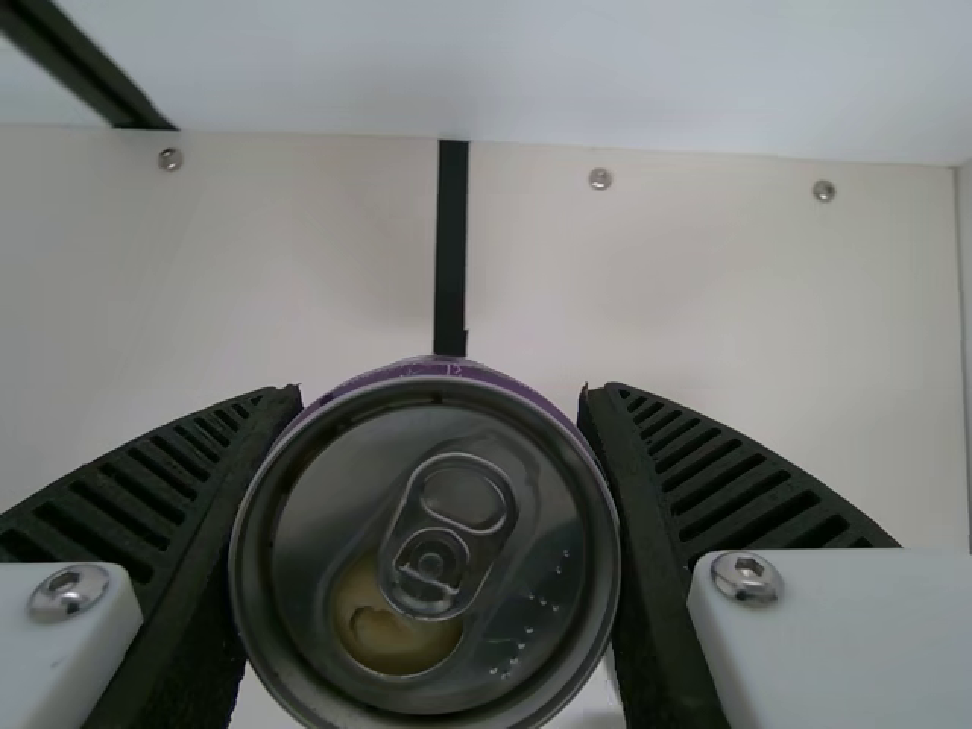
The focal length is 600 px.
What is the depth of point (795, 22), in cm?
24.8
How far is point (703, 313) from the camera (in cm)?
35.4
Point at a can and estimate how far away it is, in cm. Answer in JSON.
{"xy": [427, 553], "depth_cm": 8.4}
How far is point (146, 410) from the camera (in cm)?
33.4
